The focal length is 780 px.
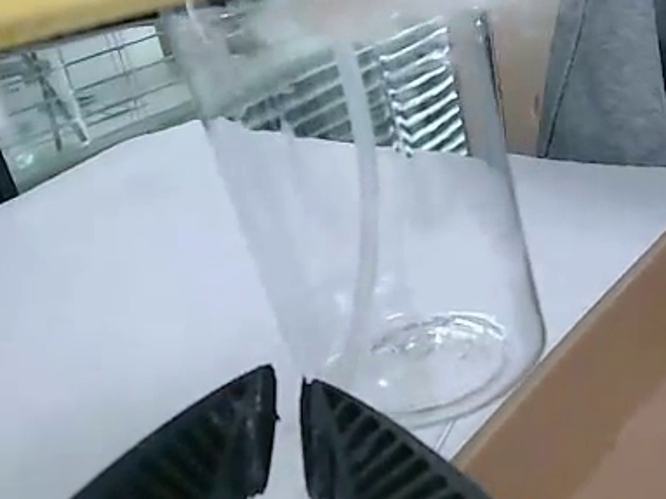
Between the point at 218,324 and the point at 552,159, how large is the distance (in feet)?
0.898

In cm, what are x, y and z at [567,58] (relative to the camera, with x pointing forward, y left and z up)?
(49.3, -14.4, 11.7)

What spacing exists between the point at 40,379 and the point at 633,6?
37.9 cm

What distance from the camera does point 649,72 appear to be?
45.8cm

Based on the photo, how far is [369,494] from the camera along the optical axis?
0.106 m

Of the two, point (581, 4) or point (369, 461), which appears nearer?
point (369, 461)

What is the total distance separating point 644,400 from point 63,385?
28.1 cm

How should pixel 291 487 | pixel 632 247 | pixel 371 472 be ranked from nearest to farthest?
1. pixel 371 472
2. pixel 291 487
3. pixel 632 247

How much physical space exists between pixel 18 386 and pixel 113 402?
70 millimetres

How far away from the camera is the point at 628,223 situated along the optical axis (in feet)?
1.446

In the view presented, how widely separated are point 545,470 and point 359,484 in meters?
0.152

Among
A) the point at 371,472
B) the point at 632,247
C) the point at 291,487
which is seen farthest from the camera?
the point at 632,247

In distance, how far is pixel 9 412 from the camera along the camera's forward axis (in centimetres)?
38.5

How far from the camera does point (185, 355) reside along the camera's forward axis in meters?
0.410

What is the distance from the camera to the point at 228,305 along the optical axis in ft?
1.532

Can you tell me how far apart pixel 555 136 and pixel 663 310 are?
0.268m

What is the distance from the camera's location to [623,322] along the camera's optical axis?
26.9 centimetres

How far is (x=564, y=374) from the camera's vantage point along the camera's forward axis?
0.246 metres

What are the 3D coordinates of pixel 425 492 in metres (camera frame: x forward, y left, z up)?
(0.105, -0.013, -0.033)

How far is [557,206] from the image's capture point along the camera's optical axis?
0.489 m

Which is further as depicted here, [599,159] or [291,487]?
[599,159]

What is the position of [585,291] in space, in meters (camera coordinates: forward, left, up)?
(0.386, -0.124, -0.021)
